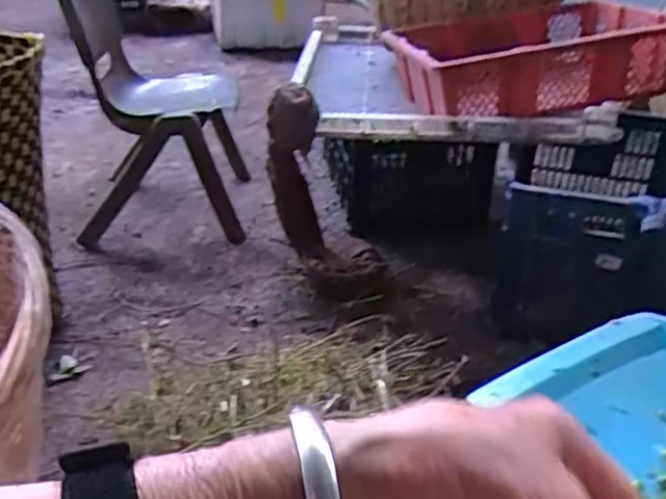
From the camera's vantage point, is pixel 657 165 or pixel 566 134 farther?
pixel 657 165

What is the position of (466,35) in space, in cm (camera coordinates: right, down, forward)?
(26.2, -41.9, 134.0)

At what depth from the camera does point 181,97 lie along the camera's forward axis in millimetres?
1328

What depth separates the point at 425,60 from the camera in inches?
44.42

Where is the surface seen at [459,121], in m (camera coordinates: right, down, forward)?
(0.204, -0.207, 1.102)

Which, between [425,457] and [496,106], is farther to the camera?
[496,106]

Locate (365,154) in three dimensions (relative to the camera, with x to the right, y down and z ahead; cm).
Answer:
(6.5, -19.0, 136.3)

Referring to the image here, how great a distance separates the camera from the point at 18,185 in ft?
1.571

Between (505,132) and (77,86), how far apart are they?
1.571m

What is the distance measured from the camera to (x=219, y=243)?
55.42 inches

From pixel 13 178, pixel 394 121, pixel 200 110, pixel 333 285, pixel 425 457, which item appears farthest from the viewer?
pixel 200 110

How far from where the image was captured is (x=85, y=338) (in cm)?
111.6

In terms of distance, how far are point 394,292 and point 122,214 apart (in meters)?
0.666

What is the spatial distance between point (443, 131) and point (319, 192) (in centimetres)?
46.7

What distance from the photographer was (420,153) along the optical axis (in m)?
1.320

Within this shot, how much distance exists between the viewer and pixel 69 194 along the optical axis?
5.732 feet

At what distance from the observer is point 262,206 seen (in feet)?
4.924

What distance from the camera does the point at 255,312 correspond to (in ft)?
3.870

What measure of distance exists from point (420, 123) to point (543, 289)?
1.058 ft

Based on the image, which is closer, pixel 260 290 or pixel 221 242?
pixel 260 290

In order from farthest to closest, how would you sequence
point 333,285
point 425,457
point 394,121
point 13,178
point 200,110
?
1. point 200,110
2. point 333,285
3. point 394,121
4. point 13,178
5. point 425,457

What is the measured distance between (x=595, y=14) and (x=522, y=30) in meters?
0.202

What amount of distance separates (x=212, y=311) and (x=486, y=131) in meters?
0.552
